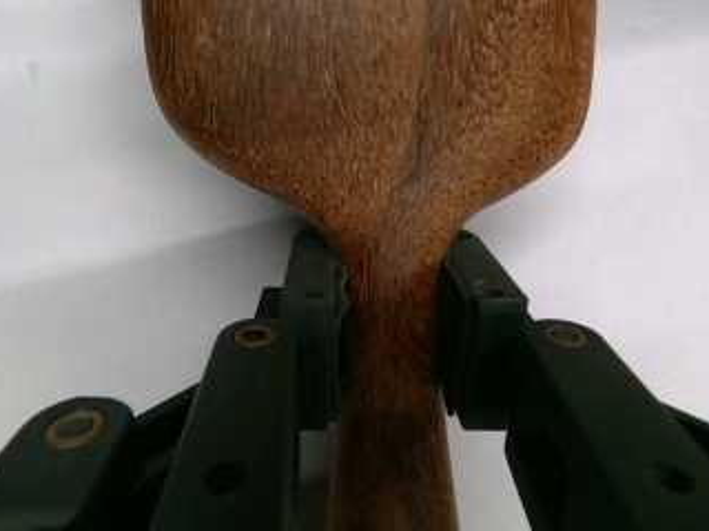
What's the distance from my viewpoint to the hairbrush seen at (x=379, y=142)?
0.077 meters

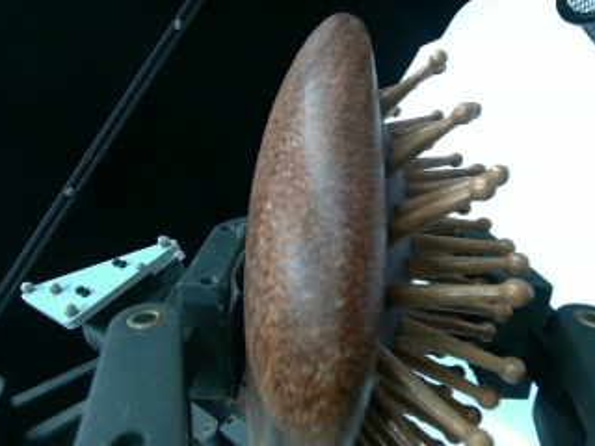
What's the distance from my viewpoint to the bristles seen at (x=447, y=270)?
0.080 meters

